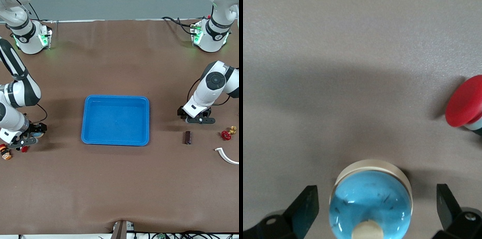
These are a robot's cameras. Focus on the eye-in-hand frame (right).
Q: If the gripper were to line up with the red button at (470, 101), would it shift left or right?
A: The answer is right.
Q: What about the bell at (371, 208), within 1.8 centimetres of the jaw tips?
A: no
